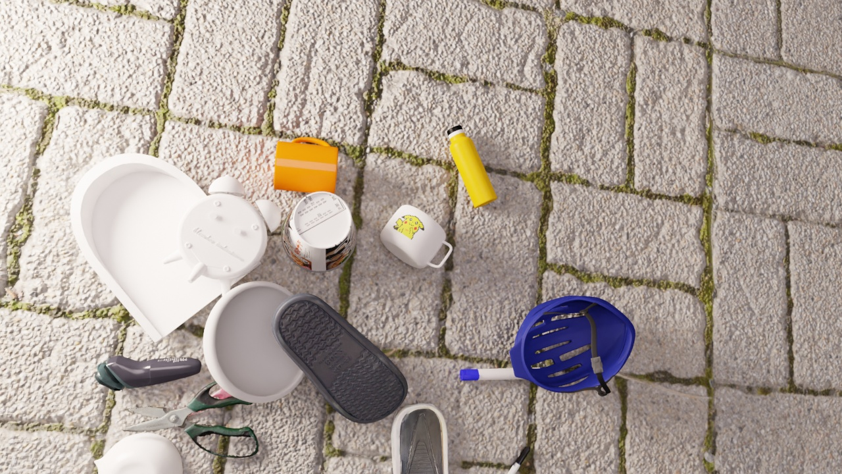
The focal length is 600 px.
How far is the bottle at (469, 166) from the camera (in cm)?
105.1
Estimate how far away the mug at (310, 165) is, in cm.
98.5
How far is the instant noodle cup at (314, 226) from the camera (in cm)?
94.0
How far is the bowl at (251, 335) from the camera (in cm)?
90.0
